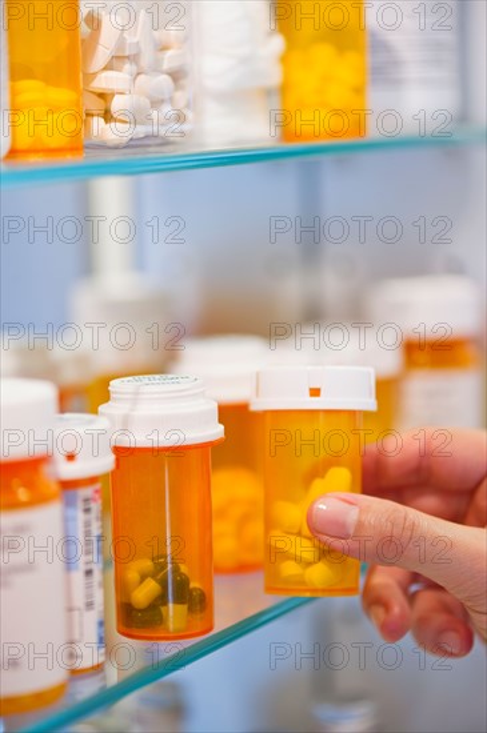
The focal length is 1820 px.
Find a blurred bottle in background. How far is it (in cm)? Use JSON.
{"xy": [435, 347], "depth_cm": 75.5}
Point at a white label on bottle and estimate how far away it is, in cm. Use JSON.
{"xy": [84, 575], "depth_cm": 51.6}
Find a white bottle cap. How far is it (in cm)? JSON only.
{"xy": [340, 348], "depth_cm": 72.0}
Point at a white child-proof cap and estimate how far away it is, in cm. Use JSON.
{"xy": [160, 412], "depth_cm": 53.8}
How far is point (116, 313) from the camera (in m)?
0.769
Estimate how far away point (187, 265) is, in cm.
84.3
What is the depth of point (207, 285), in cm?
83.2
